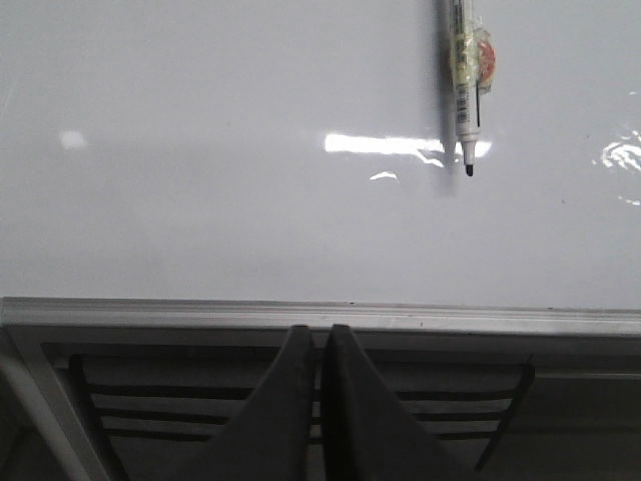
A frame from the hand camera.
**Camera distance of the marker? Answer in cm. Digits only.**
29.7

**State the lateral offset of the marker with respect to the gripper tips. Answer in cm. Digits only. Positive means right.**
+8.9

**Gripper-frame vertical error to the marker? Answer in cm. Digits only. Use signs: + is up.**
+6.7

